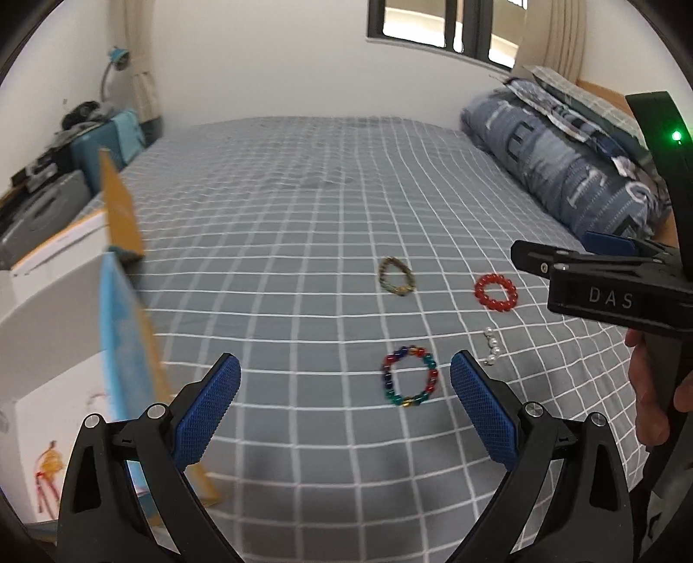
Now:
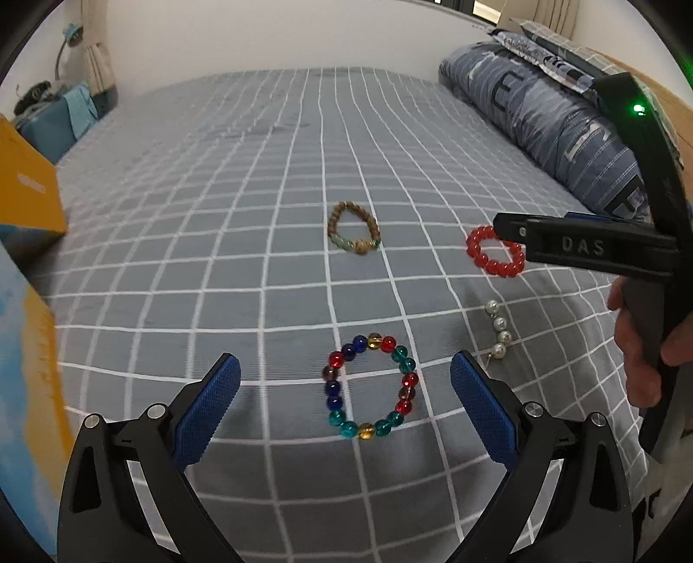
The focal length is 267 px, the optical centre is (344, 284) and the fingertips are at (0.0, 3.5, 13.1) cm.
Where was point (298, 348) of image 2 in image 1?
[365, 353]
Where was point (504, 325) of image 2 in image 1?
[497, 343]
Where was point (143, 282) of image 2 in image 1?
[244, 307]
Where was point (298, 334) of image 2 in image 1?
[365, 345]
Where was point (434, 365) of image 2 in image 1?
[448, 366]
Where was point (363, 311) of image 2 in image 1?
[405, 332]
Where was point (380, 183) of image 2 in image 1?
[413, 240]
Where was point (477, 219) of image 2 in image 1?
[485, 268]
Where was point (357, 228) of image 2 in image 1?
[398, 276]
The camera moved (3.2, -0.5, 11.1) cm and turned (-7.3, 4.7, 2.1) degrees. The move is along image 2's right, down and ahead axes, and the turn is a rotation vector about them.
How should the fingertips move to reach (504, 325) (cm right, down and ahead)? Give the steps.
In image 1: (497, 343)
Lens distortion: too large to triangulate
Depth ≈ 18.4 cm
Right of the camera ≈ 12.8 cm
Down from the camera ≈ 3.2 cm
From the fingertips = (right, down, depth) - fingertips = (12.8, 3.2, 18.4) - (0.0, 3.5, 13.1) = (12.8, -0.3, 5.3) cm
Between the fingers? no
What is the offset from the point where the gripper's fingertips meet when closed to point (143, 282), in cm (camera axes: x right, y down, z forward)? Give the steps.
In image 1: (244, 307)
Lens distortion: too large to triangulate
Depth ≈ 18.5 cm
Right of the camera ≈ -17.6 cm
Down from the camera ≈ -0.2 cm
From the fingertips = (right, down, depth) - fingertips = (-17.6, -0.2, 18.5) - (0.0, 3.5, 13.1) = (-17.6, -3.7, 5.4) cm
Between the fingers? no
